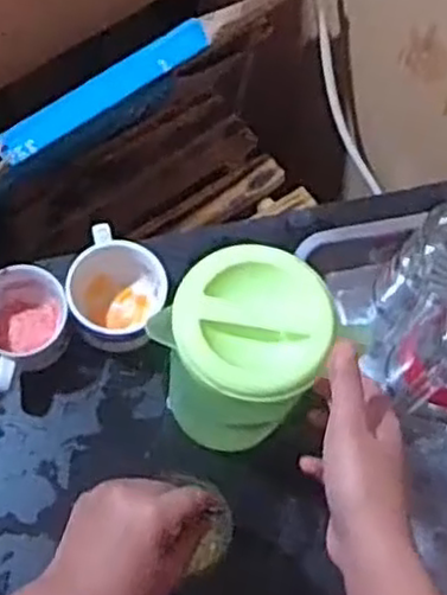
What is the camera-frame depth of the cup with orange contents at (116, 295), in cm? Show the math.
Edge pixels: (144, 246), (89, 344)
Real size parallel to the image plane ~ 10.1 cm
Apparent size = sqrt((144 - 89)**2 + (344 - 246)**2) = 112 px
Focal length ~ 830 px
Depth = focal length * real size / apparent size = 830 * 10.1 / 112 = 74.8 cm
